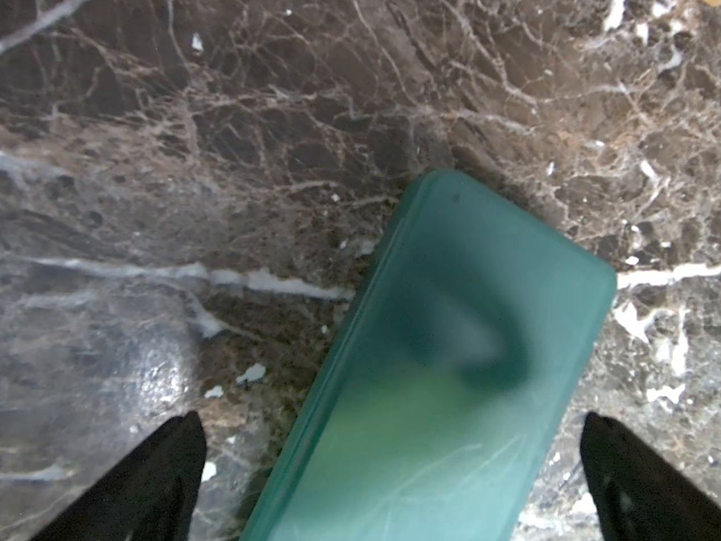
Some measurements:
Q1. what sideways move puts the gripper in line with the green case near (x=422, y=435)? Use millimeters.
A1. 6 millimeters right

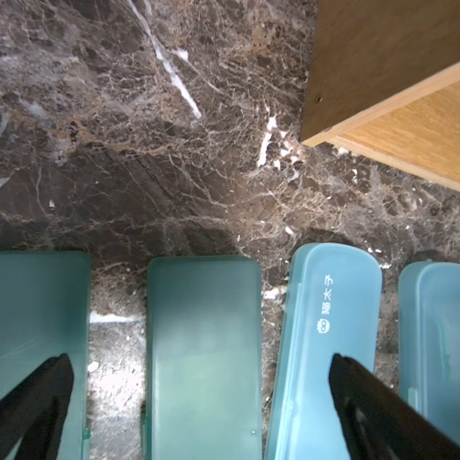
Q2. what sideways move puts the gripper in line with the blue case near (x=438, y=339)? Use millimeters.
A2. 188 millimeters right

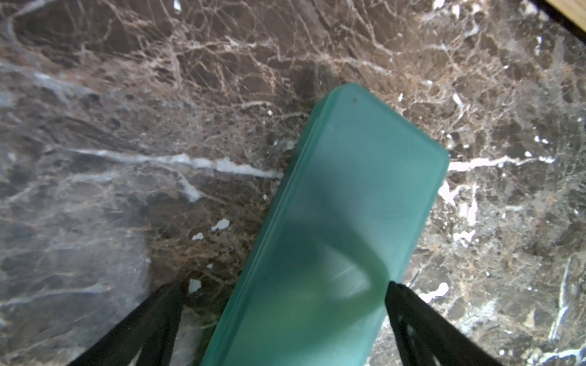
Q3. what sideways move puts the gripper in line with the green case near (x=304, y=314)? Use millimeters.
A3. 6 millimeters right

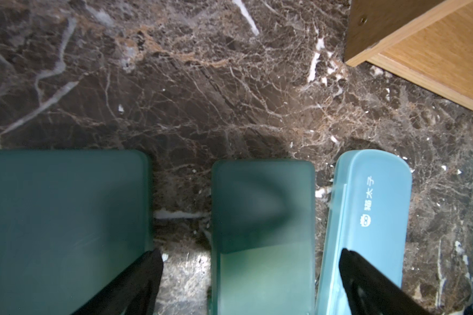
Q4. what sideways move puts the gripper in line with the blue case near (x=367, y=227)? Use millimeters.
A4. 92 millimeters right

